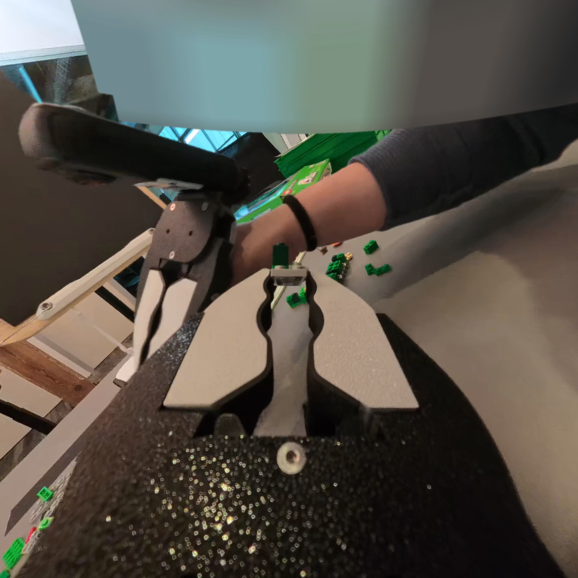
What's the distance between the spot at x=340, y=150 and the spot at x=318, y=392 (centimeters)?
70.4 centimeters

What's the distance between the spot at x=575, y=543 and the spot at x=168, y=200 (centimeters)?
369.2 centimeters

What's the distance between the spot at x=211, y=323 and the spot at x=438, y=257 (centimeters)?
23.0 centimeters

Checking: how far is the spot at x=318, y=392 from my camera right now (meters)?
0.072 meters

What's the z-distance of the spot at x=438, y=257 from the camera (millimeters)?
234 millimeters

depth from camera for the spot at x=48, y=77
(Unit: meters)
3.015 meters

